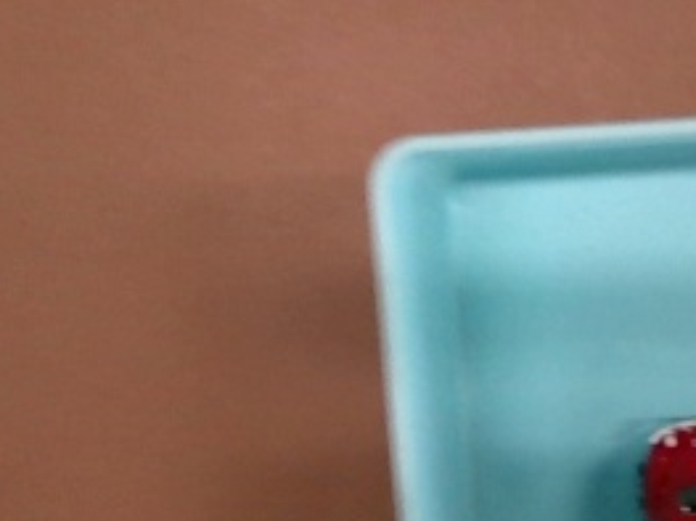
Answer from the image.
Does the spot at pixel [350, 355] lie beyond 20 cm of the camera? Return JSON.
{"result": true}
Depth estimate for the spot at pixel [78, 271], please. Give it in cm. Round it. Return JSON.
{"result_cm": 42}
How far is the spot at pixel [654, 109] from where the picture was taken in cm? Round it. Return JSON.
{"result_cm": 37}
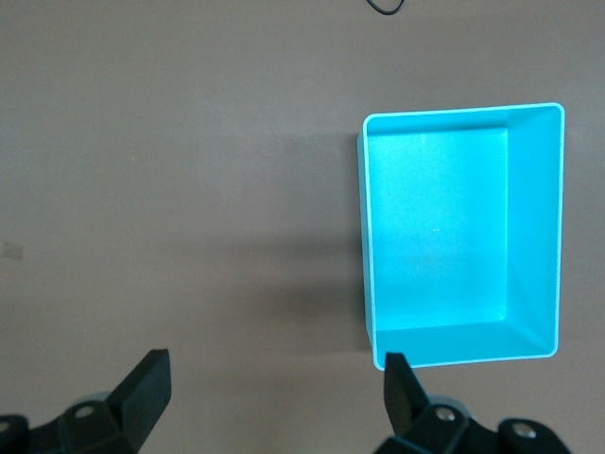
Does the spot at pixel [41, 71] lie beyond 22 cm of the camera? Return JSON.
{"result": true}
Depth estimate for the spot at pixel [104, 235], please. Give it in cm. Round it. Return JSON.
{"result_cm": 54}
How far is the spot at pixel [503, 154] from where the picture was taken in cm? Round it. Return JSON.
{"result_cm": 53}
